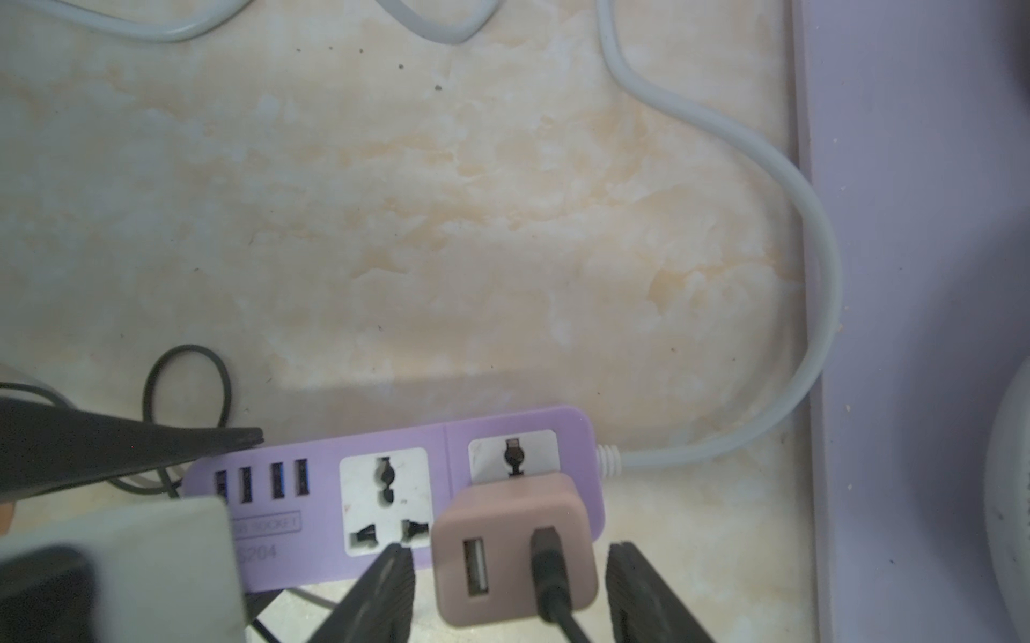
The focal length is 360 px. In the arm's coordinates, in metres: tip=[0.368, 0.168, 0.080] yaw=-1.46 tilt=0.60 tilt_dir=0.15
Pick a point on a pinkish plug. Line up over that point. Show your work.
Pinkish plug: pixel (510, 509)
Going straight down, the gripper lands at: (512, 536)
Gap right in the image: about 0.000 m
Gap up in the image: about 0.006 m
Image right, in the arm's axes = (cos(yaw), sin(yaw)) = (cos(-1.46), sin(-1.46)) = (0.111, -0.994)
Image up, in the arm's axes = (-sin(yaw), cos(yaw)) = (0.994, 0.111)
Move = gap right * image right + gap up * image up = 0.000 * (0.111, -0.994) + 0.006 * (0.994, 0.111) = (0.006, 0.001) m
Goal = tip + move = (0.368, 0.168) + (0.006, 0.001) = (0.374, 0.169) m
Length of the move = sqrt(0.006^2 + 0.001^2) = 0.006 m
Lined up to begin with (within 0.02 m)? 0.006 < 0.02, so yes
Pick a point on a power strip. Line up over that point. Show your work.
Power strip: pixel (442, 462)
Going straight down, the gripper lands at: (512, 536)
Gap right in the image: about -0.025 m
Gap up in the image: about 0.011 m
Image right, in the arm's axes = (cos(yaw), sin(yaw)) = (cos(-1.46), sin(-1.46)) = (0.111, -0.994)
Image up, in the arm's axes = (-sin(yaw), cos(yaw)) = (0.994, 0.111)
Move = gap right * image right + gap up * image up = -0.025 * (0.111, -0.994) + 0.011 * (0.994, 0.111) = (0.008, 0.026) m
Goal = tip + move = (0.368, 0.168) + (0.008, 0.026) = (0.376, 0.194) m
Length of the move = sqrt(0.008^2 + 0.026^2) = 0.027 m
Lined up to begin with (within 0.02 m)? 0.027 >= 0.02, so no
